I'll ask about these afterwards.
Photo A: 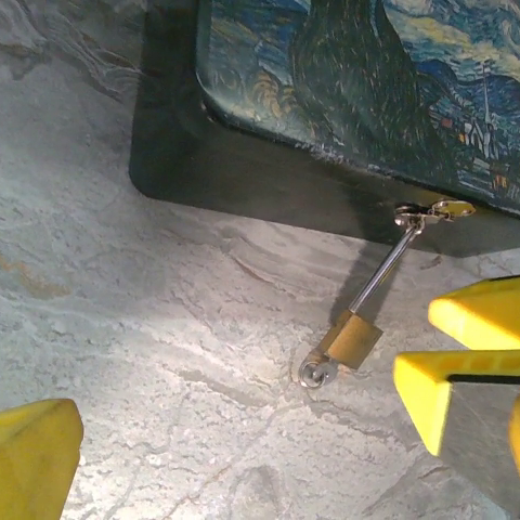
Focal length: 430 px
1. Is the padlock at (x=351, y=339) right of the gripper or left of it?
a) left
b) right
b) right
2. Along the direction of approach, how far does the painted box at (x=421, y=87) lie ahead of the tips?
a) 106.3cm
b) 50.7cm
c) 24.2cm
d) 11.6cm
d) 11.6cm
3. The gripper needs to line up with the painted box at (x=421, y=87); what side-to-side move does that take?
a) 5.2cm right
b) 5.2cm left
a) 5.2cm right
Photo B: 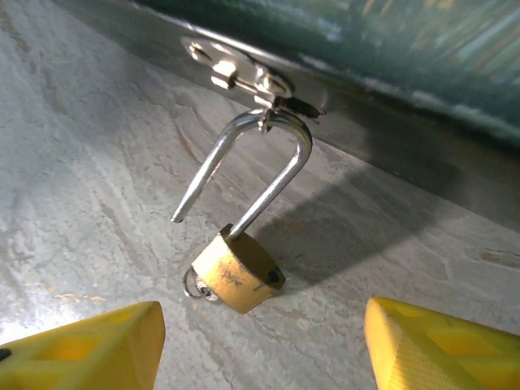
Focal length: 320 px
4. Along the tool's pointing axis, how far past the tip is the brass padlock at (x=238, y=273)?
2.1cm
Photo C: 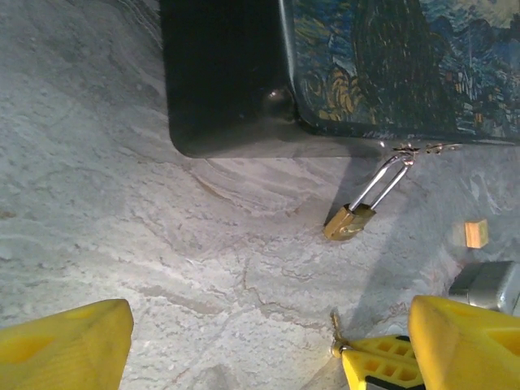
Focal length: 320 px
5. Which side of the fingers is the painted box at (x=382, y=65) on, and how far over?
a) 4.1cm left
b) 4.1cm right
b) 4.1cm right
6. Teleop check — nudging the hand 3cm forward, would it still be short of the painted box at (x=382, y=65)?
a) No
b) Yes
b) Yes
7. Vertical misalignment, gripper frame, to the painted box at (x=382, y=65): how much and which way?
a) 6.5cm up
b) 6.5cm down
a) 6.5cm up
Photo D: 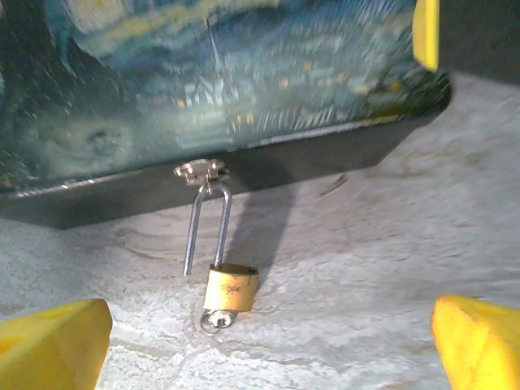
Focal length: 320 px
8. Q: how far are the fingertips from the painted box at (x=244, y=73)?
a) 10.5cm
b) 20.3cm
a) 10.5cm
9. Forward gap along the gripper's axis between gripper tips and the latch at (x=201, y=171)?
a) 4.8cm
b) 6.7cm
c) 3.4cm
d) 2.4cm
b) 6.7cm
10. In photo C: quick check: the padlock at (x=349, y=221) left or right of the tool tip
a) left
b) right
b) right
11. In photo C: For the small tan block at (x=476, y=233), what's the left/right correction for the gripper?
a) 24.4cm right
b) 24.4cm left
a) 24.4cm right
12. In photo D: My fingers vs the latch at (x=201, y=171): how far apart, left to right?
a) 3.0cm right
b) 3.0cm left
b) 3.0cm left
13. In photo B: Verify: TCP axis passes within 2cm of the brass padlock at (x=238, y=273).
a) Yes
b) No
a) Yes
